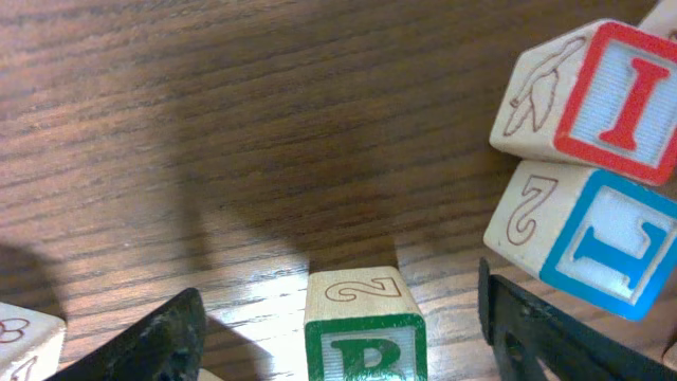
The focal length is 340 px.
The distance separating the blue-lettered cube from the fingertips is 0.068 m.
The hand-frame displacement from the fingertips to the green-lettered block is 0.008 m to the right, 0.007 m up and 0.005 m back.
